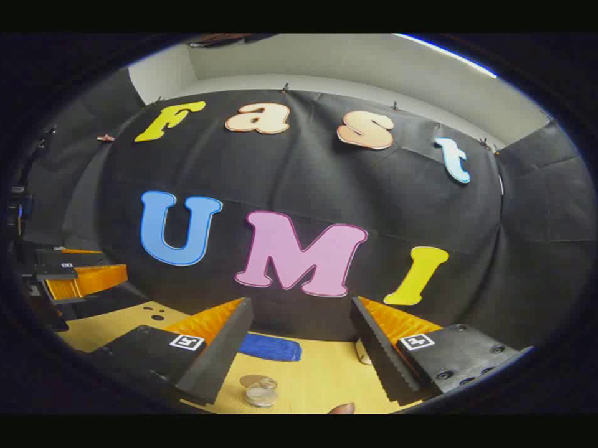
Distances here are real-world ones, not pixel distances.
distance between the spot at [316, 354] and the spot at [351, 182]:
33 in
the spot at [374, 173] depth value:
29 in
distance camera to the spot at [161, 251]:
26 in
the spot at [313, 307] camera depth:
30 in
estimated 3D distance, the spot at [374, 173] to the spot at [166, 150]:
34 in
